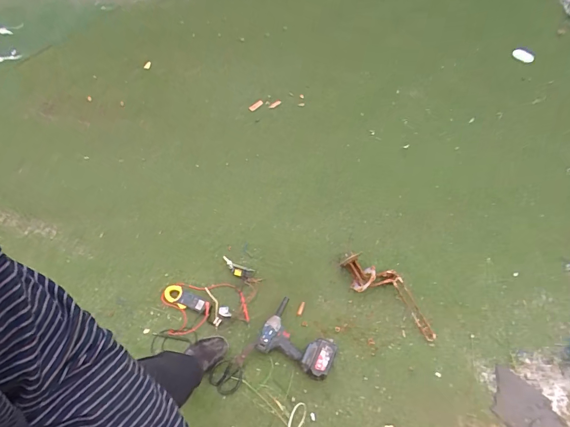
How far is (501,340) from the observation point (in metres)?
1.36

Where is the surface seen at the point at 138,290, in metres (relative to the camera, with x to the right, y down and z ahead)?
(-0.562, 0.297, 1.418)

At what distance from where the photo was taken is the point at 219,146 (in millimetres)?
1957

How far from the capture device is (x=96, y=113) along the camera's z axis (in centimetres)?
206.5

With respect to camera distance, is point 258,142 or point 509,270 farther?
point 258,142

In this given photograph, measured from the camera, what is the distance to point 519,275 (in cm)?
148.7

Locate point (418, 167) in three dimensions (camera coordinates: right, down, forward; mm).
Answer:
(642, -223, 1779)

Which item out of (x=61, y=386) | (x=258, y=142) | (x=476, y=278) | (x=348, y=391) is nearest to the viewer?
(x=61, y=386)

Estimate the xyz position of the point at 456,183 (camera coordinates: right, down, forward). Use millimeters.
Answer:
(772, -134, 1662)

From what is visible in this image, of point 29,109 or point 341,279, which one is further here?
point 29,109

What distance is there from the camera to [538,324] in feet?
4.59

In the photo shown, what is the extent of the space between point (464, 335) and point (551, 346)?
0.32 meters

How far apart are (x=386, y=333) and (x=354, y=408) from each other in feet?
0.94

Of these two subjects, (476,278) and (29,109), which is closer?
(476,278)

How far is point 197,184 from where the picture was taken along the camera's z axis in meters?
1.85

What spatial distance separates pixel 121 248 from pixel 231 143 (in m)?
0.76

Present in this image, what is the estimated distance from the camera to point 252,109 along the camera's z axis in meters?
2.06

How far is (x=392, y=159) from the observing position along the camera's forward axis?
1.78 m

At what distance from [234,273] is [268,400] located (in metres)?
0.47

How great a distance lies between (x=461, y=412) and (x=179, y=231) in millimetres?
1274

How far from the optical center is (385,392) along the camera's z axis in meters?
1.25

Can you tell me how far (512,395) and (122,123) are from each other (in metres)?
2.20

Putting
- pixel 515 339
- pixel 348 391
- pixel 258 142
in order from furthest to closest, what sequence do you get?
pixel 258 142, pixel 515 339, pixel 348 391
